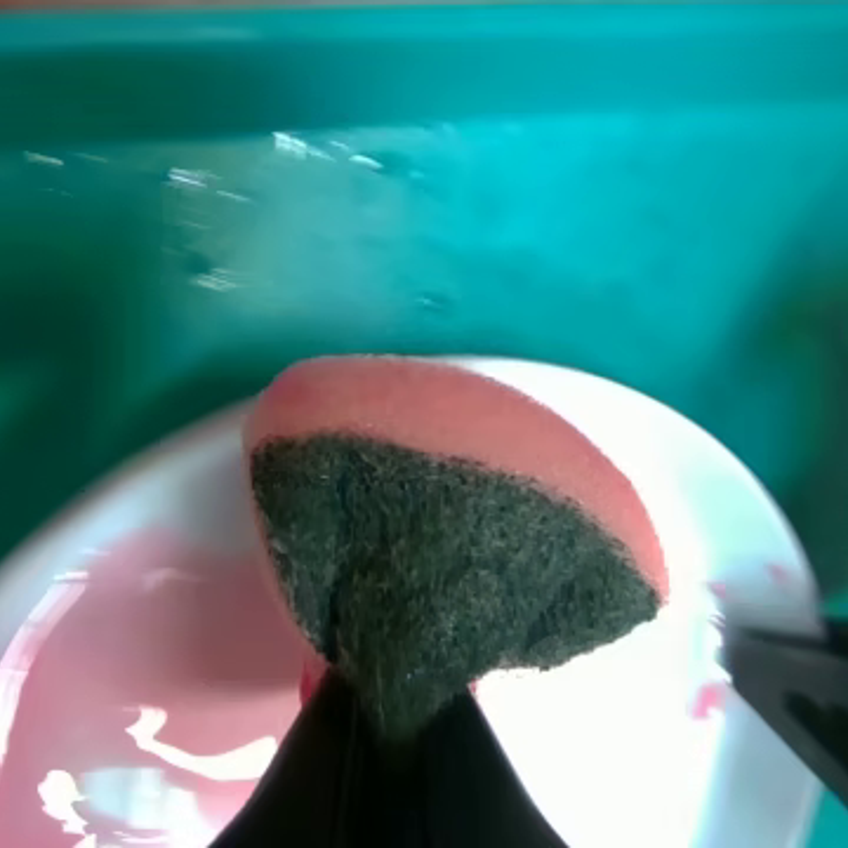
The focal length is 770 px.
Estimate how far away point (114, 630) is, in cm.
13.0
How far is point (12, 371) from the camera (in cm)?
12.0
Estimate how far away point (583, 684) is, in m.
0.16
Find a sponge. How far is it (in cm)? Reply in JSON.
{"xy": [462, 542], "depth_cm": 8.2}
